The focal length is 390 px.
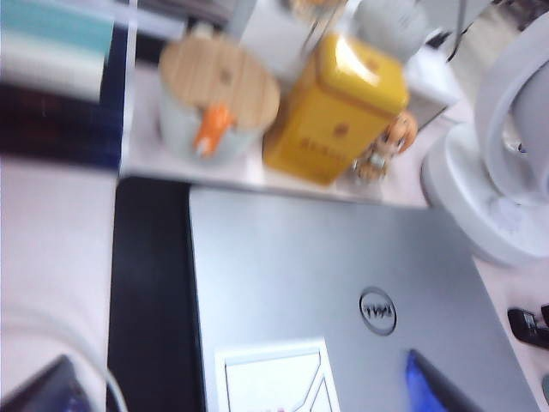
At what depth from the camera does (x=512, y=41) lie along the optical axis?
0.434 metres

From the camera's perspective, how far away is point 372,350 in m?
0.331

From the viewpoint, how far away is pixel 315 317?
32.3 centimetres

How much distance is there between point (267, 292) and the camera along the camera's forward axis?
0.314 metres

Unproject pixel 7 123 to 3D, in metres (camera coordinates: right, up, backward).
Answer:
(-0.192, 0.058, -0.276)

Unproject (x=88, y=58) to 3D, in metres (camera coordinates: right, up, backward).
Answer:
(-0.138, 0.106, -0.284)

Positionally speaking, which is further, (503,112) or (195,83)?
(503,112)

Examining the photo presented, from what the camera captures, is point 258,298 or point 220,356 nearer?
point 220,356

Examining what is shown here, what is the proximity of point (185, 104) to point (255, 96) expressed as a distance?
67mm

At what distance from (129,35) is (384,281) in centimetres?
33.1

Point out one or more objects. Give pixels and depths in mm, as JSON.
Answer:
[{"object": "closed laptop", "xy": [343, 293], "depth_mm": 349}, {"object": "yellow tin", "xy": [339, 106], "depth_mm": 347}]

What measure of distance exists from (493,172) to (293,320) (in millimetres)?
322

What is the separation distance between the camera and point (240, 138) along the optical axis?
33.3cm

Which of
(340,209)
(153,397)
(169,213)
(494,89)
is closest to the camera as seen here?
(153,397)

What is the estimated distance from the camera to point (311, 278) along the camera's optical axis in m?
0.340

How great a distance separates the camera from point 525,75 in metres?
0.404

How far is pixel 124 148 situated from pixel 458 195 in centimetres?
38.0

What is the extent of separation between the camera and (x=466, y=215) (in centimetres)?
47.5
